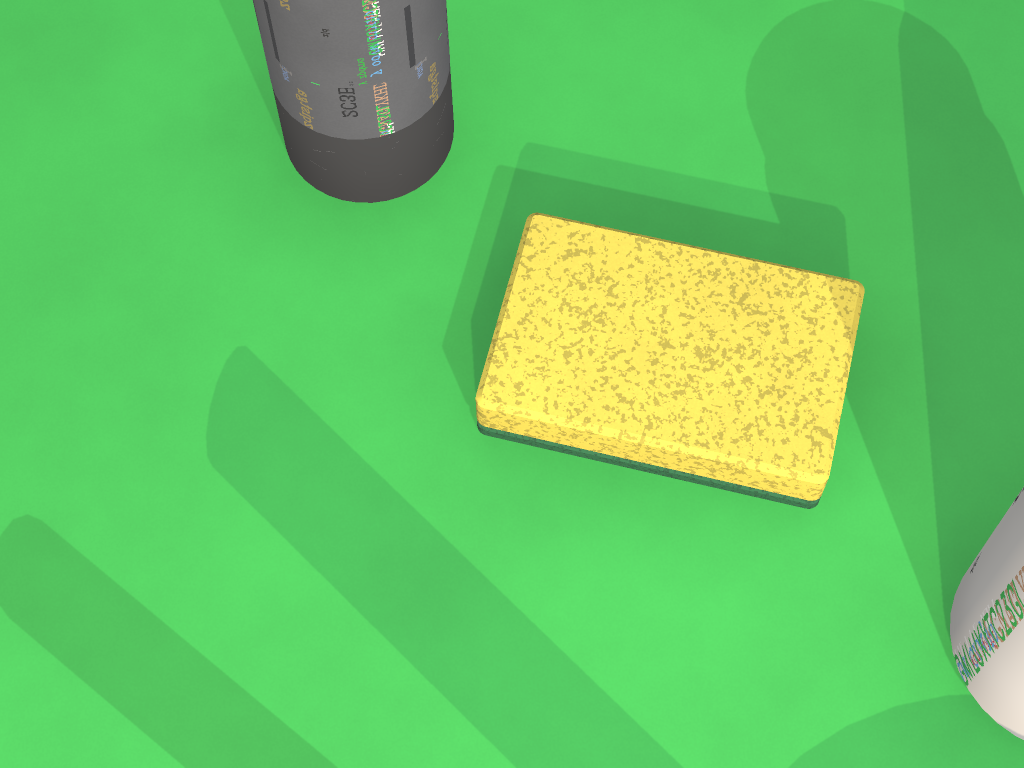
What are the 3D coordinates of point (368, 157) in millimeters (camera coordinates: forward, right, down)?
(593, -48, -75)

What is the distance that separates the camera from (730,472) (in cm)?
55.8

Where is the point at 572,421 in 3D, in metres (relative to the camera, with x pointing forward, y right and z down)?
(0.557, 0.019, 0.012)

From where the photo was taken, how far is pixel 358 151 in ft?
1.933

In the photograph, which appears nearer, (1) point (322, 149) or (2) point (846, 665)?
(2) point (846, 665)

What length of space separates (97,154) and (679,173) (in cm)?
20.4

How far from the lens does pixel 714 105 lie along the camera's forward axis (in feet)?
2.083

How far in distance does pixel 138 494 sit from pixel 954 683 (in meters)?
0.262

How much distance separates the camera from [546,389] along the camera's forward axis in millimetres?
561

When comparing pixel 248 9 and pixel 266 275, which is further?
pixel 248 9

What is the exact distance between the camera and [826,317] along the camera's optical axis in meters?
0.571

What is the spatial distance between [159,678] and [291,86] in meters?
0.190

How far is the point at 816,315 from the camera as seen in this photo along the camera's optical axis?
0.572 meters

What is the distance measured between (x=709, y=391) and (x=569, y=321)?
5.0cm

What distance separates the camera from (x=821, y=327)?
570 mm

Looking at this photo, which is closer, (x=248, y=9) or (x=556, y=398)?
(x=556, y=398)

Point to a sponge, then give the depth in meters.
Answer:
(671, 360), 0.565 meters

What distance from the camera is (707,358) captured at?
22.26 inches
